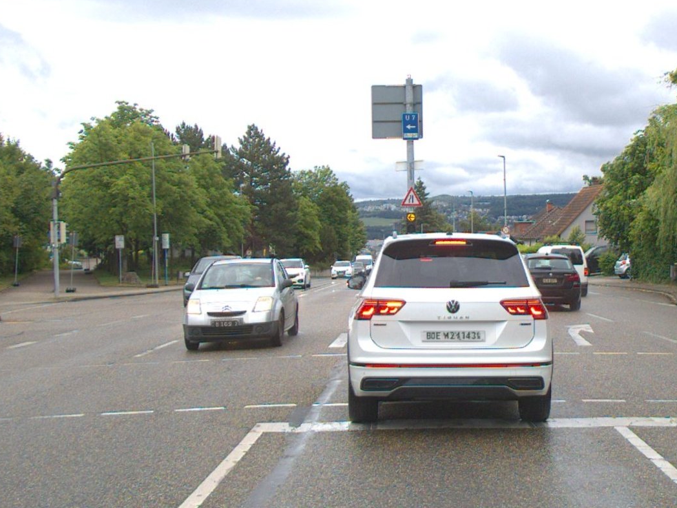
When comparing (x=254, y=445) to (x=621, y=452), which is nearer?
(x=621, y=452)

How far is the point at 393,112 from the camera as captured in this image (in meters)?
40.8

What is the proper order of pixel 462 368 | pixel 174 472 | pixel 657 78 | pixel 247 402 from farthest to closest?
1. pixel 657 78
2. pixel 247 402
3. pixel 462 368
4. pixel 174 472

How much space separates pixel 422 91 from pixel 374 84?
74.1 inches

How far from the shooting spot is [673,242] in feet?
146

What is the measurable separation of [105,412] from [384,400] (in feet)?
10.8

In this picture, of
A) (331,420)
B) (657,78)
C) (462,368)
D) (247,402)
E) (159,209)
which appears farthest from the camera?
(159,209)

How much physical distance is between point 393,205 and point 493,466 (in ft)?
110

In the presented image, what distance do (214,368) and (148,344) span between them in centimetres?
513

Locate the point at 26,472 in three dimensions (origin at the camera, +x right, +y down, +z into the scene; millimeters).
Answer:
(-2218, 1491, 7742)

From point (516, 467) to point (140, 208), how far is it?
191 ft

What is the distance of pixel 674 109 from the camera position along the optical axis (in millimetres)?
44214

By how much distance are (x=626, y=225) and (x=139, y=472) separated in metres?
46.6

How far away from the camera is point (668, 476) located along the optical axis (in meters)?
6.94

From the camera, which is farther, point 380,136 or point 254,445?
point 380,136

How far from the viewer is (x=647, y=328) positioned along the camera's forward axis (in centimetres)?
2032

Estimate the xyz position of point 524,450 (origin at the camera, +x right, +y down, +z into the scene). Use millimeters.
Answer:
(1429, 1447, 7941)

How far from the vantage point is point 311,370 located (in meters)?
13.8

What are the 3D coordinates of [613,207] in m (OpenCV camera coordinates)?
(14.00, -2.24, 52.19)

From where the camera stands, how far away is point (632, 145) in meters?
52.0

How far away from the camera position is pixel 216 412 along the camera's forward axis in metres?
10.4

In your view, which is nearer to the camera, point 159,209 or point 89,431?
point 89,431

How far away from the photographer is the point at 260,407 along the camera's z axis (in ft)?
34.6
